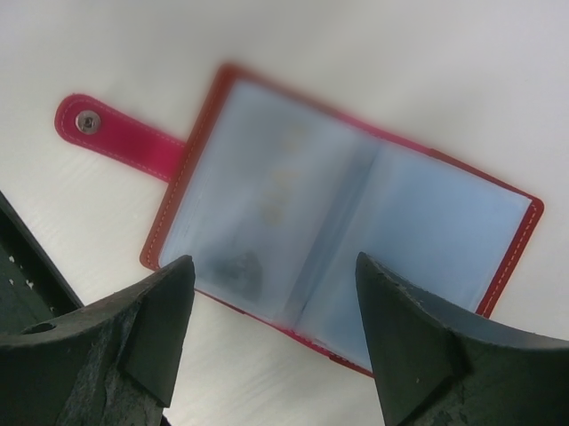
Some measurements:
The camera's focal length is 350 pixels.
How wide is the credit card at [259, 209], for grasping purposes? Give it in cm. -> 6.2
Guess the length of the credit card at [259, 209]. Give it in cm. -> 9.5
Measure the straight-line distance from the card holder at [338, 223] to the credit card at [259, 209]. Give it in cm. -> 3.6
